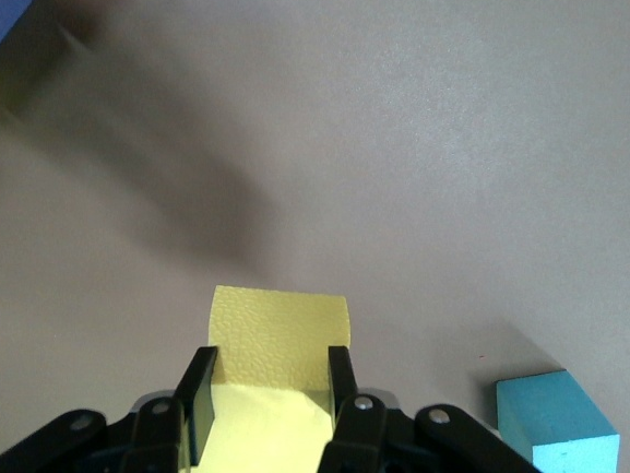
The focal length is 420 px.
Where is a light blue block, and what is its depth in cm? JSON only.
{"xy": [549, 418], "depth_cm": 30.7}
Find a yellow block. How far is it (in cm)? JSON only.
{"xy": [272, 336], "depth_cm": 16.2}
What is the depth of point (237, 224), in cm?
29.2
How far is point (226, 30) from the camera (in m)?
0.246
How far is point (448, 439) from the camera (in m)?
0.098
